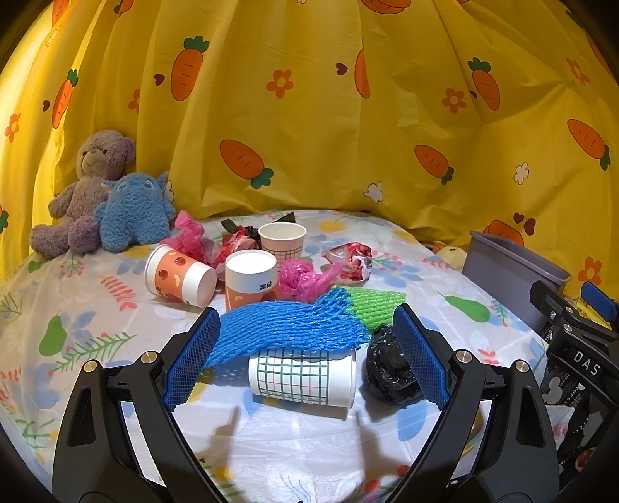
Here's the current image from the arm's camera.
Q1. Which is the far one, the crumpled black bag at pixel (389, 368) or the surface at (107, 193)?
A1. surface at (107, 193)

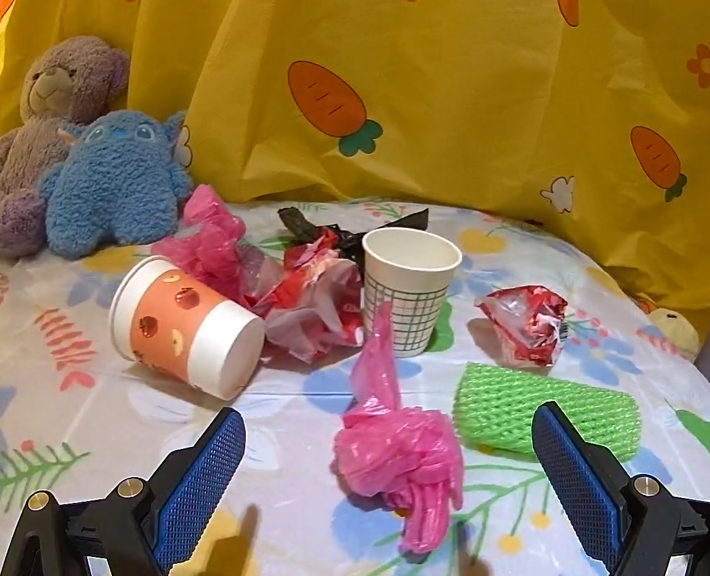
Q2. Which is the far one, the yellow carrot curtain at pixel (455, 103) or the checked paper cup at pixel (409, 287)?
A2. yellow carrot curtain

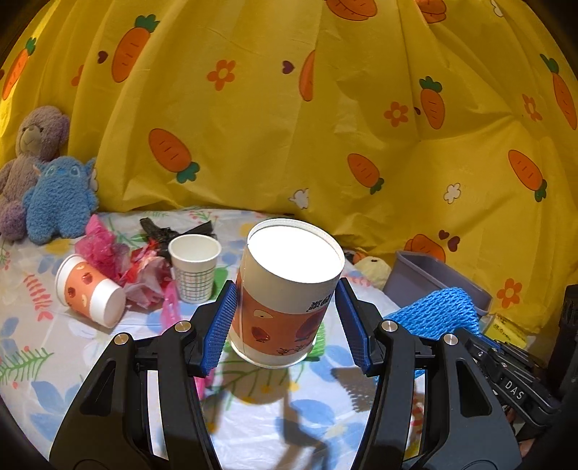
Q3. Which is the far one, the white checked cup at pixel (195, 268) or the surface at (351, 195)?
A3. surface at (351, 195)

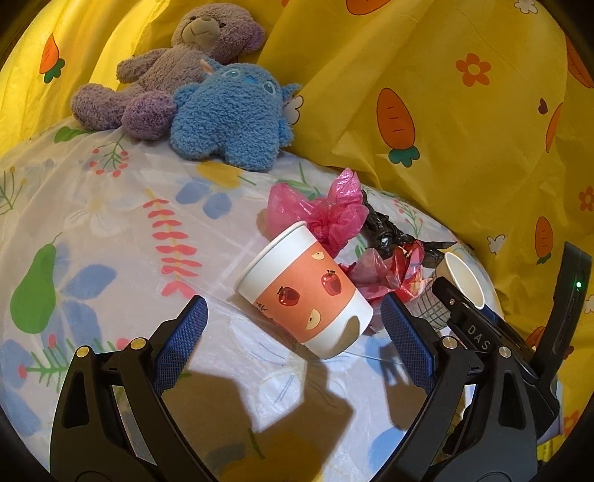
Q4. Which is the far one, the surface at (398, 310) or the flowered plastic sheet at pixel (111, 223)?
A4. flowered plastic sheet at pixel (111, 223)

